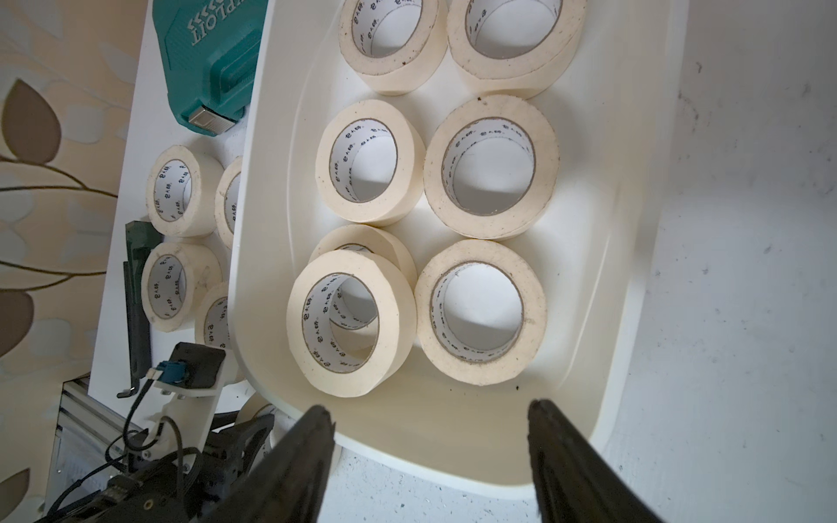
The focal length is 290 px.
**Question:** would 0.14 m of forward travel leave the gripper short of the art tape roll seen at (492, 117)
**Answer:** Yes

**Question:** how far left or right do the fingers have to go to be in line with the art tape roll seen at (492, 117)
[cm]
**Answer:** Just about 5.9 cm right.

